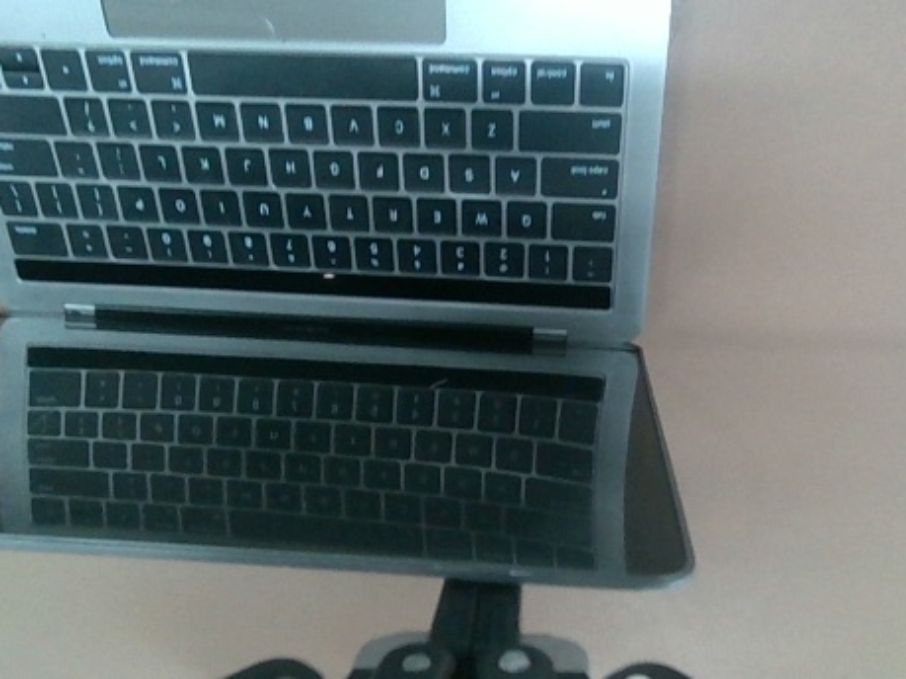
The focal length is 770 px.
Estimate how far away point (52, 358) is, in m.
0.304
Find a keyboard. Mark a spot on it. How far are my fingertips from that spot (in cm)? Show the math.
Where the fingertips would meet: at (489, 606), depth ≈ 16.4 cm
Keyboard: at (340, 176), depth ≈ 31.7 cm
Forward = object depth - fingertip depth = 31.7 - 16.4 = 15.3 cm
Right of the fingertips ≈ -7.2 cm
Down from the fingertips ≈ -12.3 cm
Straight-line distance = sqrt(forward^2 + right^2 + down^2) = sqrt(15.3^2 + (-7.2)^2 + (-12.3)^2) = 20.9 cm
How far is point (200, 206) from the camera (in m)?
0.329
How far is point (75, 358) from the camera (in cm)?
30.5
